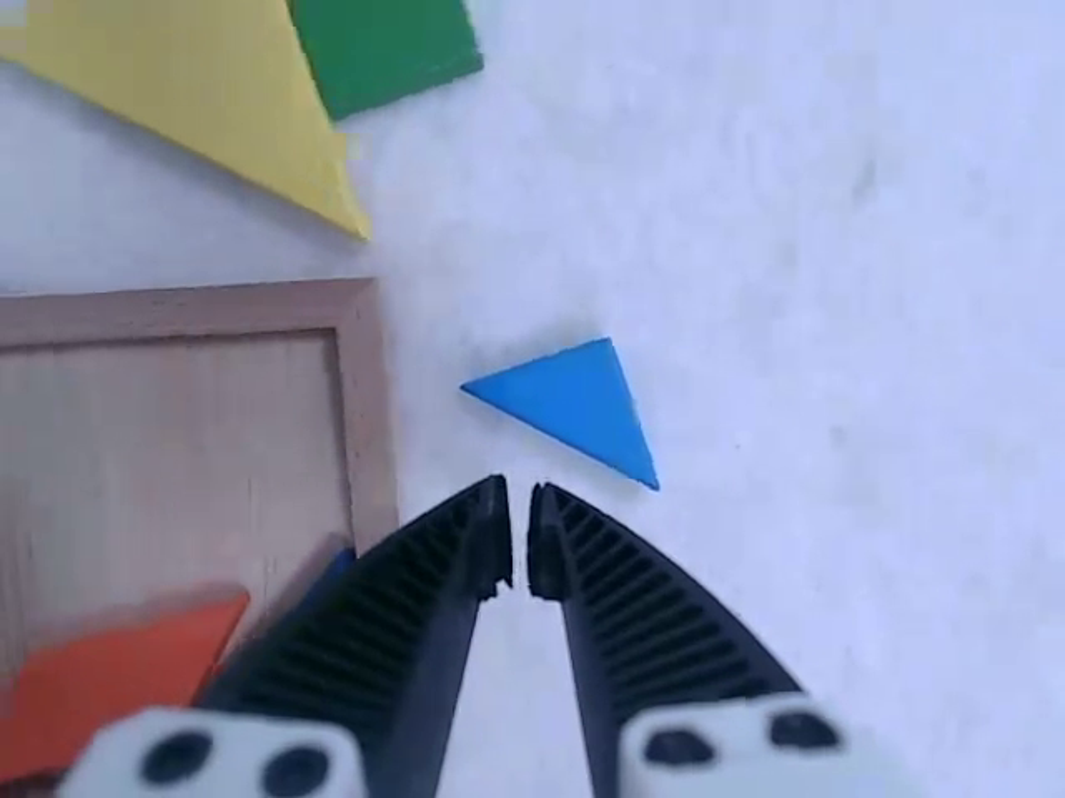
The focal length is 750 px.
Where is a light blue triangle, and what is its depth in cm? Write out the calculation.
Location: (574, 408)
Edge pixels: (557, 441), (610, 340)
Apparent size = √((610 - 557)² + (441 - 340)²) = 114 px
Physical size ≈ 2.5 cm
Distance = focal length × physical size / apparent size = 750 × 2.5 / 114 = 16.4 cm
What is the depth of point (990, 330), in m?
0.167
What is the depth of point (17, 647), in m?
0.169
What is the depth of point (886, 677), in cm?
17.0
